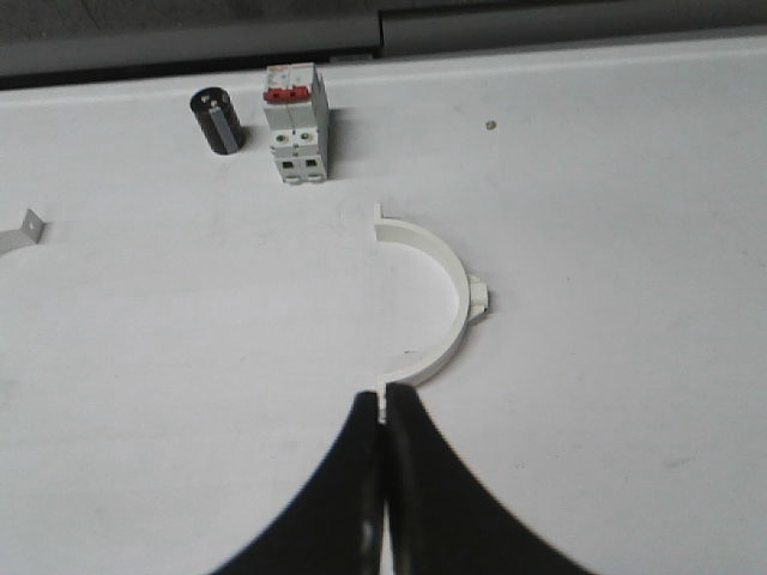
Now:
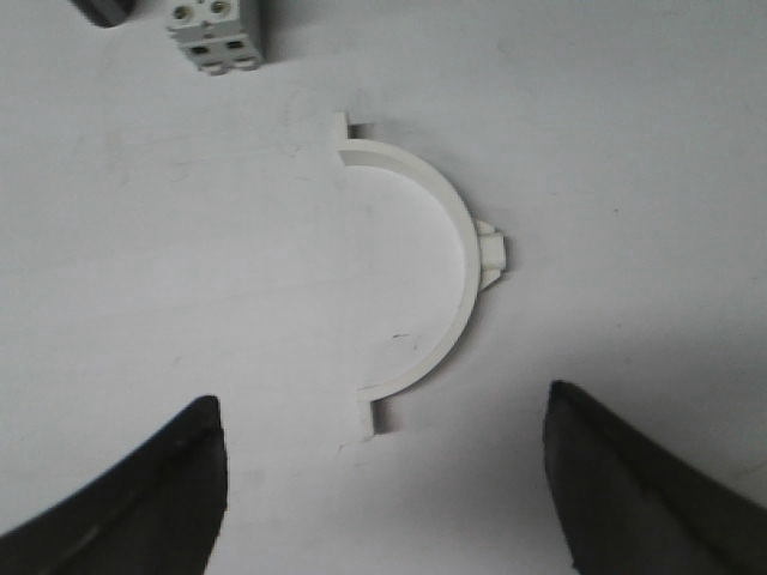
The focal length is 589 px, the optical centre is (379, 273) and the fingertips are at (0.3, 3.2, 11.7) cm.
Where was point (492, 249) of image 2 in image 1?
[478, 291]
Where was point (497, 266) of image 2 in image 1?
[482, 302]
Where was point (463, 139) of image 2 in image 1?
[462, 229]
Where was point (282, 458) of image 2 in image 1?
[312, 431]
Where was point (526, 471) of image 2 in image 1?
[501, 450]
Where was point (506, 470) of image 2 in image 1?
[486, 450]
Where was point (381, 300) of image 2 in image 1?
[396, 326]
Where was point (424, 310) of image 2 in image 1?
[428, 335]
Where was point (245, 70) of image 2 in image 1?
[314, 183]
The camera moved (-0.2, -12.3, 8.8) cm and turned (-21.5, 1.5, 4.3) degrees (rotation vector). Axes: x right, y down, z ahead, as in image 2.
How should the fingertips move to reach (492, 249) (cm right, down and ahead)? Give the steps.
Match in image 1: (478, 291)
Lens distortion: small
With the camera's turn undone = (478, 291) rotated by (21.5, -1.5, -4.3) degrees = (460, 55)
Shift in y = 55 − 249 = -194 px
Pixels from centre = 55 − 273 = -218 px
Depth = (focal length × move down − pixels from centre × move ahead) / shift = (589 × (-12.3) − (-218) × 8.8) / (-194) = (-7244.7 − (-1918.4)) / (-194) = -5326.3 / (-194) = 27.5 cm
Right of the camera = (x − centre x) × depth / focal length = (492 − 379) × 27.5 / 589 = 5.3 cm
Down from the camera = (y − centre y) × depth / focal length = (249 − 273) × 27.5 / 589 = -1.1 cm
Offset = (right, down, depth) − fingertips = (5.3, -1.1, 27.5) − (0.3, 3.2, 11.7) = (5.0, -4.3, 15.8) cm
Would the fingertips close on that exact spot? no
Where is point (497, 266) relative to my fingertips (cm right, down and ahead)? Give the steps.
Match in image 1: (482, 302)
Lens distortion: small
With the camera's turn undone = (482, 302) rotated by (21.5, -1.5, -4.3) degrees = (465, 67)
Shift in y = 67 − 266 = -199 px
Pixels from centre = 67 − 273 = -206 px
Depth = (focal length × move down − pixels from centre × move ahead) / shift = (589 × (-12.3) − (-206) × 8.8) / (-199) = (-7244.7 − (-1812.8)) / (-199) = -5431.9 / (-199) = 27.3 cm
Right of the camera = (x − centre x) × depth / focal length = (497 − 379) × 27.3 / 589 = 5.5 cm
Down from the camera = (y − centre y) × depth / focal length = (266 − 273) × 27.3 / 589 = -0.3 cm
Offset = (right, down, depth) − fingertips = (5.5, -0.3, 27.3) − (0.3, 3.2, 11.7) = (5.2, -3.5, 15.6) cm
Would the fingertips close on that exact spot? no
